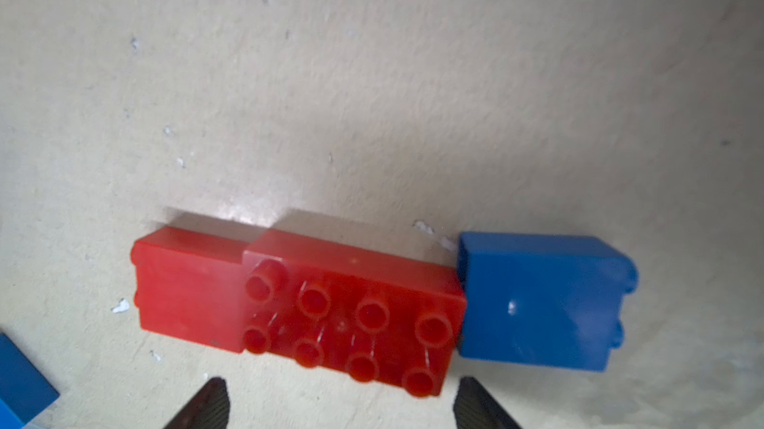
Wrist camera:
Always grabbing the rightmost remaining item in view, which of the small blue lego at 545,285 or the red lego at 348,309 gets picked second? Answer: the red lego
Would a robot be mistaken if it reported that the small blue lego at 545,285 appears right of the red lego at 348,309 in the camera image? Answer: no
